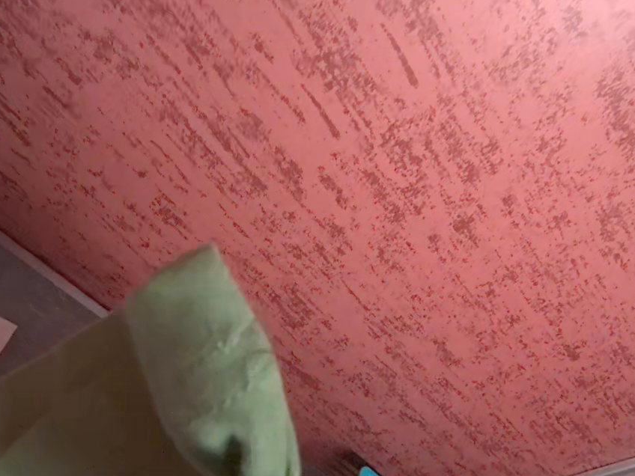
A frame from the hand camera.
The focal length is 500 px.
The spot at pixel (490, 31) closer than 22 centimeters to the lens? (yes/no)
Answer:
no
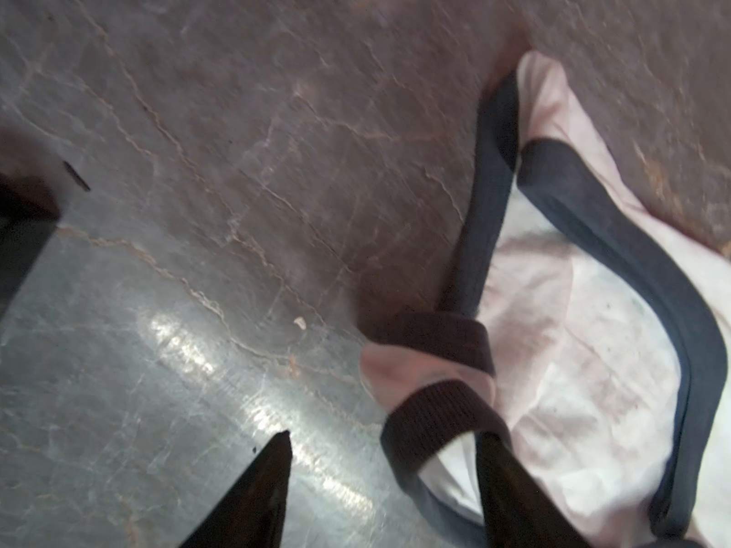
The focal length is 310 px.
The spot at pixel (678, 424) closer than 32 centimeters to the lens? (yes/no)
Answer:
yes
